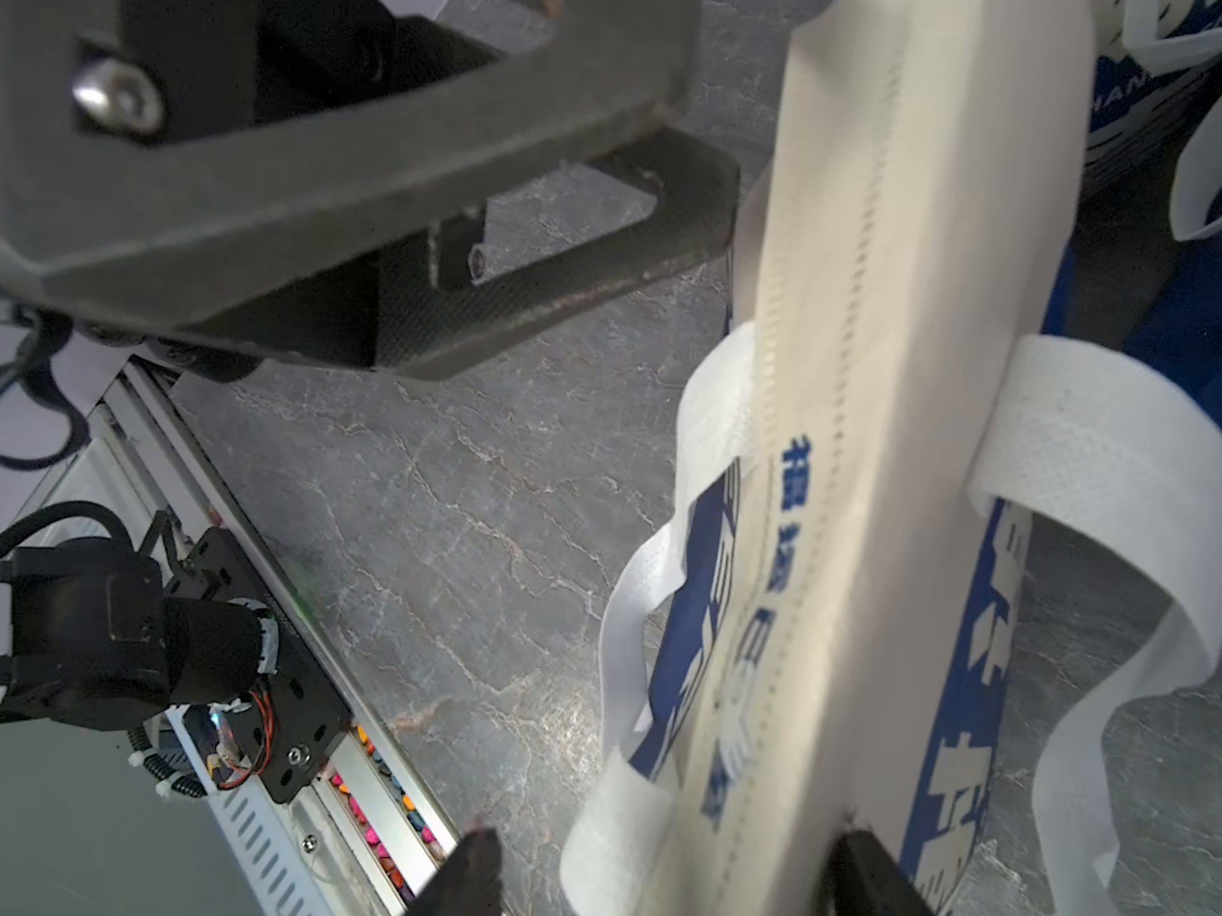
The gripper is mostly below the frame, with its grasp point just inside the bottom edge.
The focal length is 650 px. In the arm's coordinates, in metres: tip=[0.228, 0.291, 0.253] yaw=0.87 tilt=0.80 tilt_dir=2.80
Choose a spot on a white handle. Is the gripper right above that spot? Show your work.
White handle: pixel (1132, 504)
Spot straight below the gripper: (664, 875)
Error right in the image ≈ 0.067 m
Error up in the image ≈ 0.049 m
Image right, in the arm's axes = (cos(yaw), sin(yaw)) = (cos(0.87), sin(0.87)) = (0.645, 0.764)
Image up, in the arm's axes = (-sin(yaw), cos(yaw)) = (-0.764, 0.645)
Move = error right × image right + error up × image up = 0.067 × (0.645, 0.764) + 0.049 × (-0.764, 0.645) = (0.006, 0.083) m
New position = tip + move = (0.228, 0.291) + (0.006, 0.083) = (0.234, 0.374) m
Distance to move = √(0.006² + 0.083²) = 0.083 m
Lined up (within 0.02 m)? 0.083 ≥ 0.02, so no
